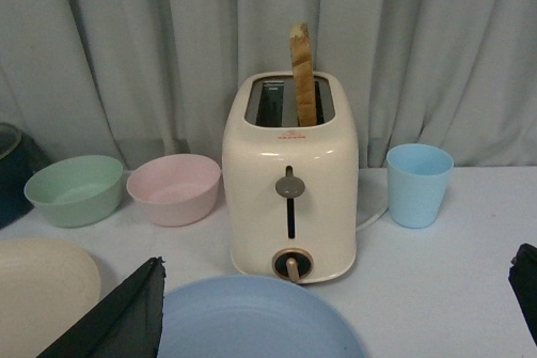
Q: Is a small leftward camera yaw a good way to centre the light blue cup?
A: no
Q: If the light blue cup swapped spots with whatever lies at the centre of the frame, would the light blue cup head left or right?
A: left
